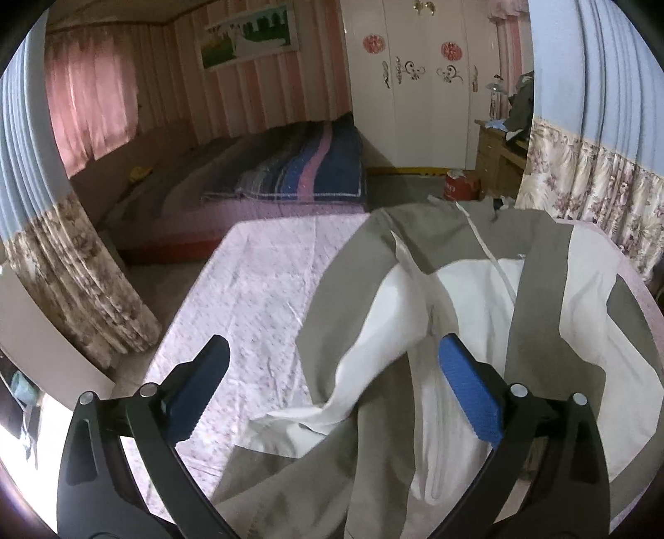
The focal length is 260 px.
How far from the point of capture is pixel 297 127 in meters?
2.491

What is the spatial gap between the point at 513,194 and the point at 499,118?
3.554ft

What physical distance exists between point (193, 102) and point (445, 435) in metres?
3.824

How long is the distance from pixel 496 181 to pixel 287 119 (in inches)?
95.87

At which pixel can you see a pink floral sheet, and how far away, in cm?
[257, 290], 39.7 cm

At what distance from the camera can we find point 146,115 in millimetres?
1977

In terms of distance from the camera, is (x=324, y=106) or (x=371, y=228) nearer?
(x=371, y=228)

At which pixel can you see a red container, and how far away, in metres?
[459, 185], 1.809 metres

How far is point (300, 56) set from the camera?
2194 millimetres

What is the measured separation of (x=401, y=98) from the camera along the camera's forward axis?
2016 mm

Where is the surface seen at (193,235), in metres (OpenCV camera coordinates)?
(-0.905, -0.201, 1.493)

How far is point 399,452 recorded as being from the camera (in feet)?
0.487

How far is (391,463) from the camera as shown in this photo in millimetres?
139

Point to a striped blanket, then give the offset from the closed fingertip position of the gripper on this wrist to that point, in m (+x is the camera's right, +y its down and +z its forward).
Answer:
(307, 166), offset (-0.140, -0.608, 1.267)

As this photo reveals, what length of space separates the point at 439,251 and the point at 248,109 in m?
3.202

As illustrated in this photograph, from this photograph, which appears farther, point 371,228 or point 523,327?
point 371,228

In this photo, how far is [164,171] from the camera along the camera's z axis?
196.9cm

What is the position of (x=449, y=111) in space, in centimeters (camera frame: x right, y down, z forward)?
(116.4, -153.6, 201.5)

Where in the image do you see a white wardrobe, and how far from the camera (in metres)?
[428,83], 1.870 metres

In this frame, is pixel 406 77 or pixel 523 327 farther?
pixel 406 77

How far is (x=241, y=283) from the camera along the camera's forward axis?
0.415 metres
